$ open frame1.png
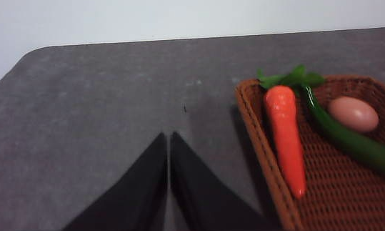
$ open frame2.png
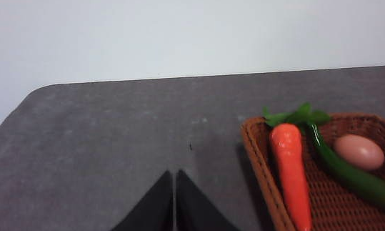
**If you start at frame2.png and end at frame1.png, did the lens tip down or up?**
Down

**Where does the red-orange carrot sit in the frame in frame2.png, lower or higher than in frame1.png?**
Lower

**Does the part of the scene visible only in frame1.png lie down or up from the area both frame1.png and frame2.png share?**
Down

